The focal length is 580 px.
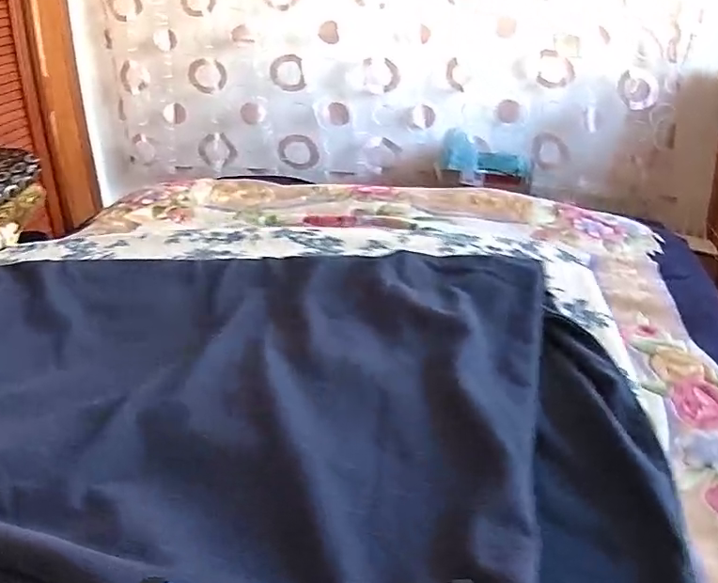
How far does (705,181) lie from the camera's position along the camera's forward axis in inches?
73.25

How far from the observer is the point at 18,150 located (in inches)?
21.85

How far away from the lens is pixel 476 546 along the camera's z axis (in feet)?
0.586

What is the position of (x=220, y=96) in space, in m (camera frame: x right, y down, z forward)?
(-0.502, -0.771, 2.166)

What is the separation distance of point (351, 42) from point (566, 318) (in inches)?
75.37

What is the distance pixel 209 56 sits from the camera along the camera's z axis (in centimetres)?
209.6

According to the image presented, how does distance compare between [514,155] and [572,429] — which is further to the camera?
[514,155]

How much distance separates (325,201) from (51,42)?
144.4 cm

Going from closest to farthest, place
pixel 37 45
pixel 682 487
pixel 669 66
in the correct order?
pixel 682 487, pixel 37 45, pixel 669 66

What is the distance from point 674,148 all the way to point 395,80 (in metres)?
0.989

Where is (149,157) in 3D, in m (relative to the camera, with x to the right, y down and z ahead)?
(-0.837, -0.592, 2.338)

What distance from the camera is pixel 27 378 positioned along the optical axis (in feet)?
1.025

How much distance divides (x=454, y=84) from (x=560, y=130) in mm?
390

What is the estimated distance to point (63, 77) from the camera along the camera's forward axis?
2.086 metres

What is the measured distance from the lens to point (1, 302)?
0.401m

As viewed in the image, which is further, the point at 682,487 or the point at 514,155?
the point at 514,155

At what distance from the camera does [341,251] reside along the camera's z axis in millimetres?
475

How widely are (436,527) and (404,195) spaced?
1319 millimetres

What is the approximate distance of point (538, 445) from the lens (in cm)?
23.8

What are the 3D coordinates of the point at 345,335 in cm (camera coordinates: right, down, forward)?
(-0.7, 2.2, 30.0)

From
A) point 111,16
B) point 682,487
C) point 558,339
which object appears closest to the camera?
point 558,339

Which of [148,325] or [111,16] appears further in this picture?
[111,16]

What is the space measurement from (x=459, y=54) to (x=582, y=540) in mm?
1995
